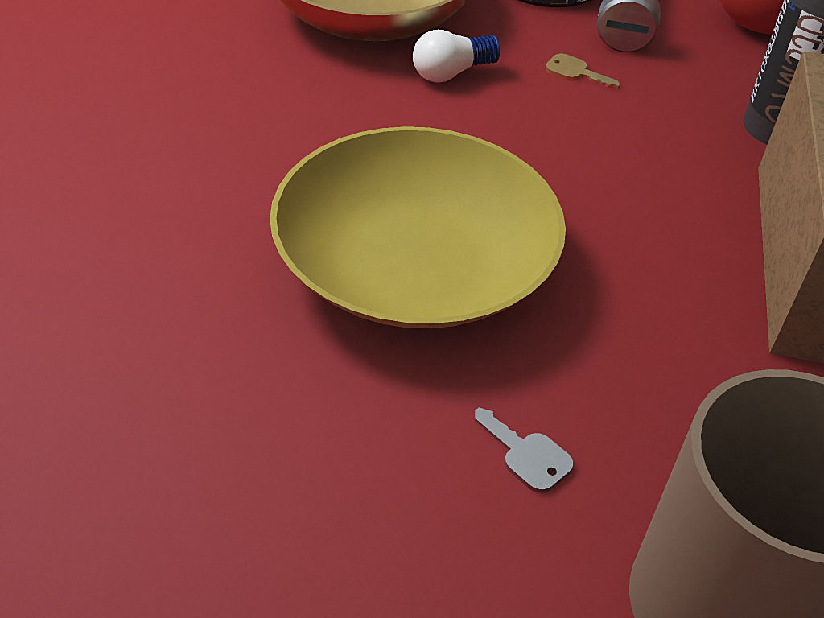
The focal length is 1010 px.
the key seen at (575, 70) range from camera: 61.7 centimetres
distance camera to the bowl seen at (418, 226): 51.0 centimetres
3D distance between the spot at (784, 299) and the key seen at (575, 70): 22.4 centimetres
farther one between the spot at (784, 299) and the bulb seen at (451, 54): The bulb seen at (451, 54)
which farther the spot at (160, 250) or the spot at (606, 503): The spot at (160, 250)
the spot at (176, 587) depth from viewpoint: 37.2 centimetres
the spot at (758, 221) to the spot at (252, 420) depth separation: 10.6 centimetres
distance between the bowl seen at (418, 226) and the bulb seen at (451, 54): 13.2 centimetres
